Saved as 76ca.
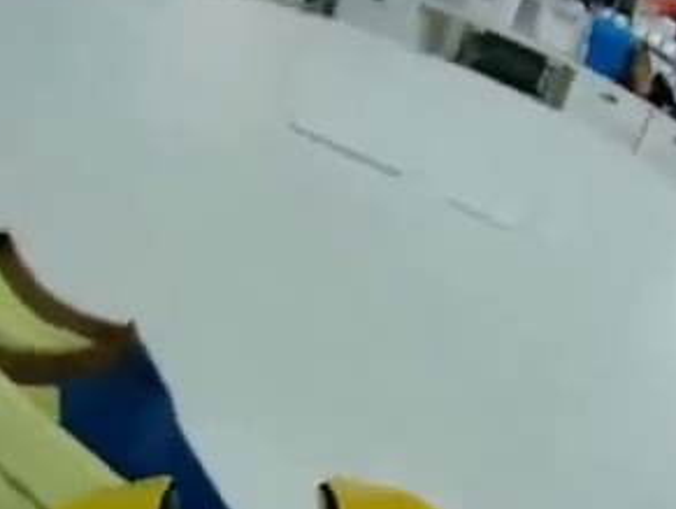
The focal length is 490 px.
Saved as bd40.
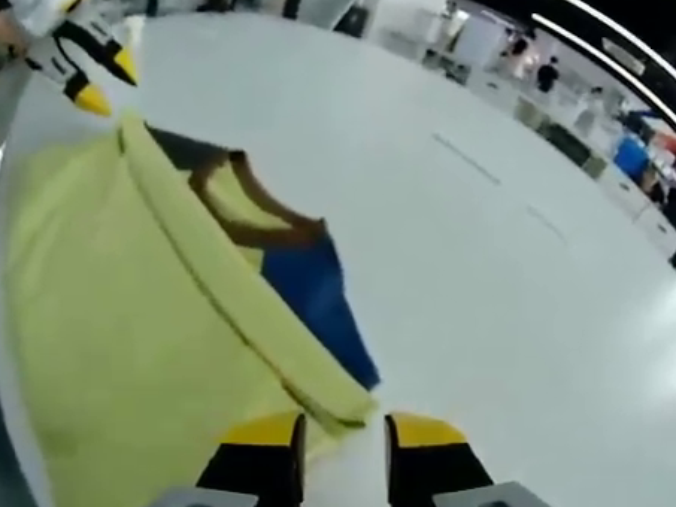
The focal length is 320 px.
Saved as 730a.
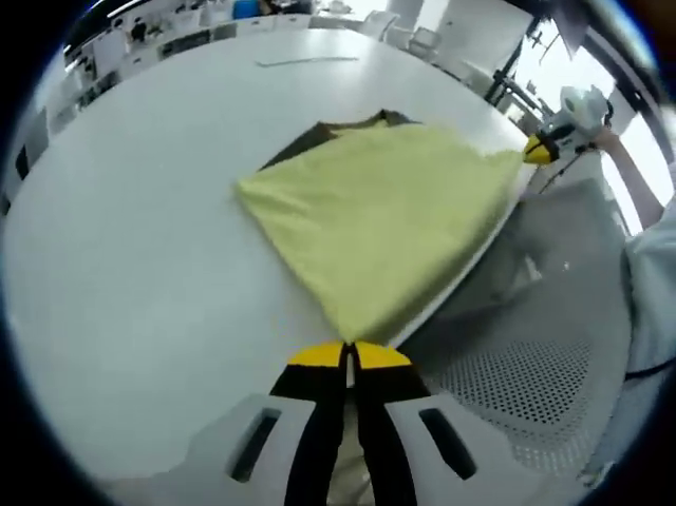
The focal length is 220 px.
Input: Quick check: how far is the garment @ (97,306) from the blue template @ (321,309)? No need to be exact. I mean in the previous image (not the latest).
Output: About 14 centimeters, straight-line.
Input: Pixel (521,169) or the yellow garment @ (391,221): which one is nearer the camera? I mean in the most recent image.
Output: I'd say the yellow garment @ (391,221).
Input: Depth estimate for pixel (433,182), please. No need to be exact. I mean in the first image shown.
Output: Maybe 48 centimeters.
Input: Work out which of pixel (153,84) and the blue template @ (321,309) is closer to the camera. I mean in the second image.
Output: Closer: the blue template @ (321,309)
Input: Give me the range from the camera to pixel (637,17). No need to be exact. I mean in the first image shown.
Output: Estimated at 440 centimeters.
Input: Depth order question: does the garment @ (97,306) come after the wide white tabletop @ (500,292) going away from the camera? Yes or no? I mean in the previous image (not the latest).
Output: No
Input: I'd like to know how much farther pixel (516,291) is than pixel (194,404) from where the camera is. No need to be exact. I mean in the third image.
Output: By about 11 centimeters.
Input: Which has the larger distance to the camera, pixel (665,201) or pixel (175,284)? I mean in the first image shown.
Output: I'd go with pixel (665,201).
